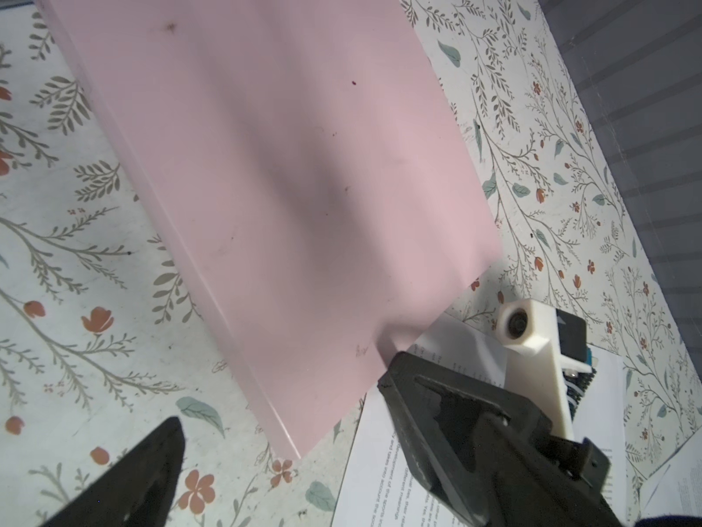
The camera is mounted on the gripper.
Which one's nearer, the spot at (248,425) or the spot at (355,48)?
The spot at (248,425).
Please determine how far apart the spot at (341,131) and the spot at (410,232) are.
Around 7.7 cm.
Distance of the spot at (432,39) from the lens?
Around 28.9 cm.
